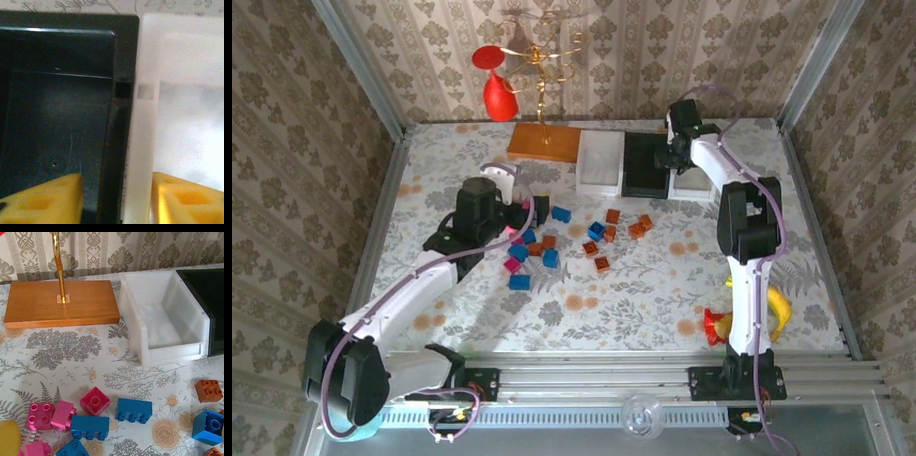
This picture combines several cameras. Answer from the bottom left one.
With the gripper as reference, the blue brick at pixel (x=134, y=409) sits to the right.
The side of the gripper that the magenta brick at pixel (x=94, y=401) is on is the left.
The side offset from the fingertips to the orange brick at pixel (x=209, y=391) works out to 0.144 m to the right.
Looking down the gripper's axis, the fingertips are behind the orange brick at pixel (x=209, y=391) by 0.194 m.
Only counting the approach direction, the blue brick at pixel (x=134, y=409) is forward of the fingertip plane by 0.147 m.
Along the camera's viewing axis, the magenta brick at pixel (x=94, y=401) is 0.296 m out.
